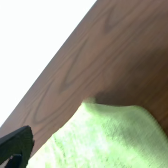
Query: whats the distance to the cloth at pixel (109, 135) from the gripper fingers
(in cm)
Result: Looks like 8.7 cm.
